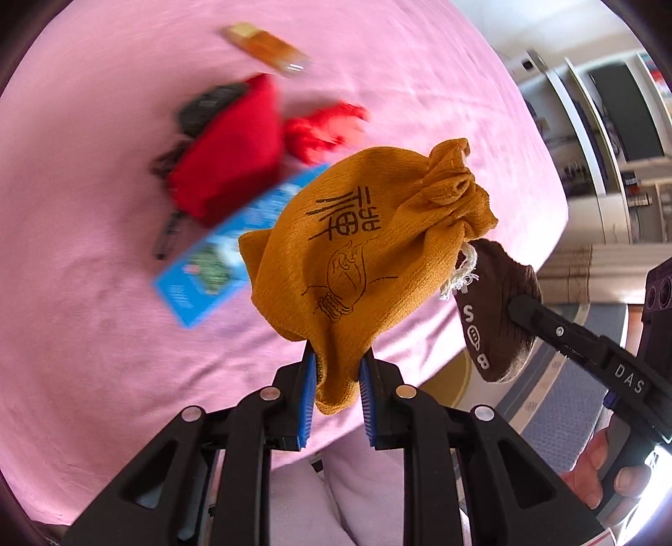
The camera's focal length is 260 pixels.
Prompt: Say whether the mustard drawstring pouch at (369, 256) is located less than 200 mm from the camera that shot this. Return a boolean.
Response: true

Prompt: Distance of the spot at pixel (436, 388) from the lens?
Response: 73.6 cm

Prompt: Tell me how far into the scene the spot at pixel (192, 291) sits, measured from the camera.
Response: 16.7 cm

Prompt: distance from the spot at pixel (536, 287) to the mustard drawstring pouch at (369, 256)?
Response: 11.7 cm

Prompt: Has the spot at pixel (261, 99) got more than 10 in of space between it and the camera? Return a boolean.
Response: false

